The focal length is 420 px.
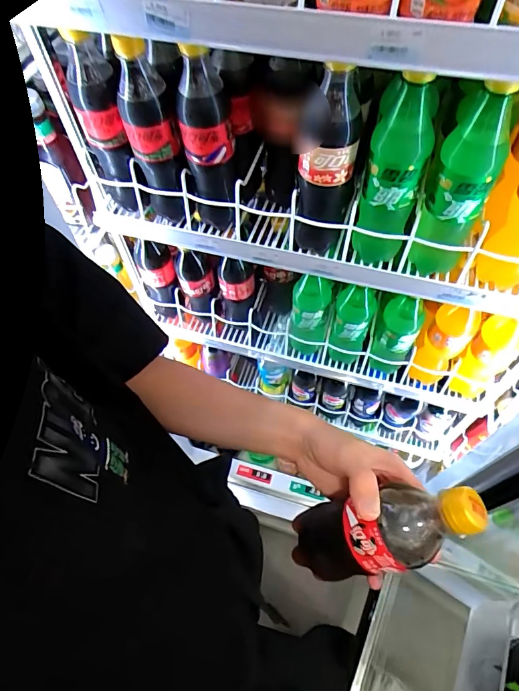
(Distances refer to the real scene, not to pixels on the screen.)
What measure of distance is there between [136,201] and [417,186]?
378 millimetres

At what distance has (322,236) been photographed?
541 mm

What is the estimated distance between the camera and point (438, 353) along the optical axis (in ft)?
2.237

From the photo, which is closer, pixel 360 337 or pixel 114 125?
pixel 114 125

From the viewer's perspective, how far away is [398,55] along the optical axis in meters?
0.325

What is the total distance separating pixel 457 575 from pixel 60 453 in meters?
1.177

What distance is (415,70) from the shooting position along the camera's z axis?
33.2 cm

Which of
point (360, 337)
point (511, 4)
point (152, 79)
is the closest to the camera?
point (511, 4)

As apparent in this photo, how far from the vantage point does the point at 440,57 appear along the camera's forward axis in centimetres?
31.4

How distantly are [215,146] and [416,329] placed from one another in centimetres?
39.2

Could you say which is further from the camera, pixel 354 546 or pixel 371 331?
pixel 371 331

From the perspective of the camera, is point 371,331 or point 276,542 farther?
point 276,542

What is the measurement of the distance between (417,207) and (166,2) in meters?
0.314

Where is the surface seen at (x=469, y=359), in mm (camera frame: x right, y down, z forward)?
(349, 23, 703)

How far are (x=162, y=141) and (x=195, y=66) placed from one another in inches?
3.59

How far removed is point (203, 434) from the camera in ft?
1.459

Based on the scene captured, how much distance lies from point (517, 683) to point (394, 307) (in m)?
0.504

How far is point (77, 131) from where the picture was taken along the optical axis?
1.857 ft

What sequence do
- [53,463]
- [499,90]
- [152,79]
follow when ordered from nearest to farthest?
[53,463] < [499,90] < [152,79]

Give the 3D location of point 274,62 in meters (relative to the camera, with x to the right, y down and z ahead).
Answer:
(0.016, -0.306, 0.458)

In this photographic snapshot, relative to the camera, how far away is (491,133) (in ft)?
1.246

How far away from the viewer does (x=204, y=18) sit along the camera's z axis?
33.9 centimetres

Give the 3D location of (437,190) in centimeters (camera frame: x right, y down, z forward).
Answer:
(18.7, -16.2, 44.4)
